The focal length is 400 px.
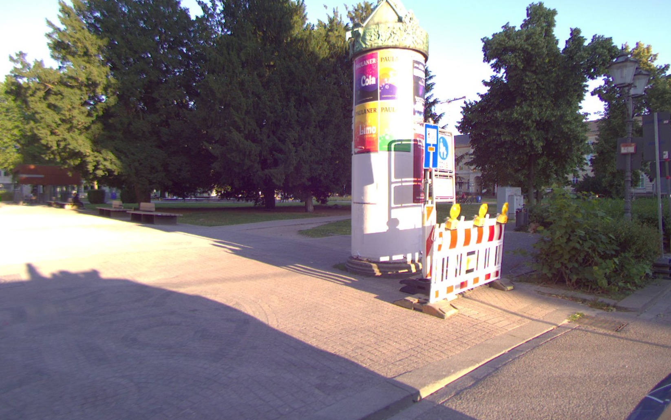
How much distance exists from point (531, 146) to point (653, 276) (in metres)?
17.0

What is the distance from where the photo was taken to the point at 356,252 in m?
7.48

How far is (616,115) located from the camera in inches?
1547

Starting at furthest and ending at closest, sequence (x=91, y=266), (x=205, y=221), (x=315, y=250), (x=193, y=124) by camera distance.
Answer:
(x=193, y=124) → (x=205, y=221) → (x=315, y=250) → (x=91, y=266)

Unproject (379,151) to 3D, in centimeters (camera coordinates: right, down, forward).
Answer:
(78, -98, 706)

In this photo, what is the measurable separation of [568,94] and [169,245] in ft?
79.0

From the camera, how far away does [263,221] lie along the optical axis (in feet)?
56.1

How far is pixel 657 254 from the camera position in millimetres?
7298

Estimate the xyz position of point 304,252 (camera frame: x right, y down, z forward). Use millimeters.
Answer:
(-691, 907, 9125)

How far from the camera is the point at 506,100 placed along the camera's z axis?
25.7 m

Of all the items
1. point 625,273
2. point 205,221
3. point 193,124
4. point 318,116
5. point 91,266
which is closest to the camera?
point 625,273

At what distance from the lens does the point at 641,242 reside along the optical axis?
21.8 feet

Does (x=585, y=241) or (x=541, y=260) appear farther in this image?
(x=541, y=260)

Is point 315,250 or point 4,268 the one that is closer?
point 4,268

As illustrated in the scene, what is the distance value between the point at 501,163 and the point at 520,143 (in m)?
9.71

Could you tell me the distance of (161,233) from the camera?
12468 mm

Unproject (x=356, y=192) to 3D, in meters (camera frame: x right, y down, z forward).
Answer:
(0.39, -0.30, 7.42)

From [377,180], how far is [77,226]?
12378 millimetres

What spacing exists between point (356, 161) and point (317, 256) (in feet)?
7.38

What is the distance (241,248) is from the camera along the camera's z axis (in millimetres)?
9497

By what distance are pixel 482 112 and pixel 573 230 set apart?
70.8 feet

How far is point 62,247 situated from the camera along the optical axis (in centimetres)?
930
